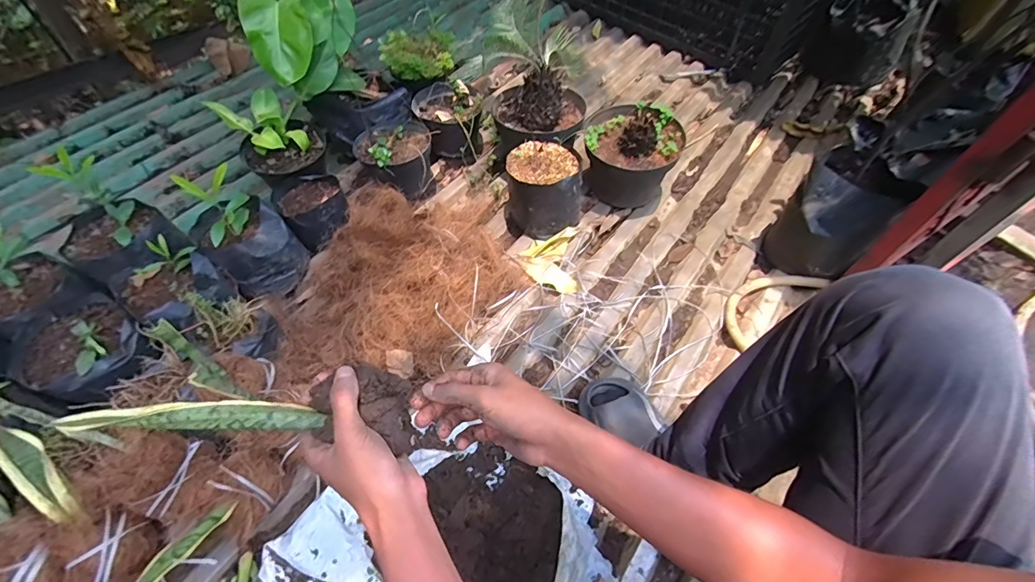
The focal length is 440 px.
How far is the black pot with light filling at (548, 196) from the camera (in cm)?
95.8
